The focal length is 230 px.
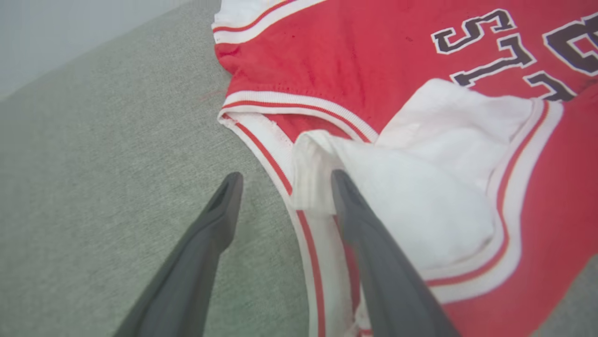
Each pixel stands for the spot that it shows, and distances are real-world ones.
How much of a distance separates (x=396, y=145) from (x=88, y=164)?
0.715 ft

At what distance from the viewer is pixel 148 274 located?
0.127m

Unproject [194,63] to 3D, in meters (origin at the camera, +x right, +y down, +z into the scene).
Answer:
(-0.092, -0.085, 0.198)

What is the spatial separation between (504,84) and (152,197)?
24.2 centimetres

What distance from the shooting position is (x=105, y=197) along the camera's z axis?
0.152 metres

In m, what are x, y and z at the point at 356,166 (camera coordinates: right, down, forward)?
(0.028, 0.003, 0.110)

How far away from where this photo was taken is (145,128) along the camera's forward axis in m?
0.172

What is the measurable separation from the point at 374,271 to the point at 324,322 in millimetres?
65

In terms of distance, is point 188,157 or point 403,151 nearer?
point 403,151

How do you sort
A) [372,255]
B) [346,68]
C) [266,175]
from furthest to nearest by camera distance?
[346,68], [266,175], [372,255]

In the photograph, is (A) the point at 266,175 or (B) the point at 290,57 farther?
(B) the point at 290,57

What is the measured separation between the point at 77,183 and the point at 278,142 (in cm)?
15.3

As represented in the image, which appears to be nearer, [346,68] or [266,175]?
[266,175]

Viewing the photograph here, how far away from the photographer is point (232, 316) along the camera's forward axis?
0.376 feet

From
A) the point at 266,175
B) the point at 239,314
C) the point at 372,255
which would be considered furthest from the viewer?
the point at 266,175

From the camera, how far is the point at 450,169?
0.116 m

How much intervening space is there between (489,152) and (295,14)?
0.170 meters

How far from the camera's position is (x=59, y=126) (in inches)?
7.59

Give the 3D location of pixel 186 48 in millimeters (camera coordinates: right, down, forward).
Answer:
(-106, -105, 211)

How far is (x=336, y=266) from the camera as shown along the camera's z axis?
0.115 meters

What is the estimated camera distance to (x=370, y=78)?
15.9 cm

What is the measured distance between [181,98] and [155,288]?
0.517ft

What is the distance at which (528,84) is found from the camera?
0.143 meters
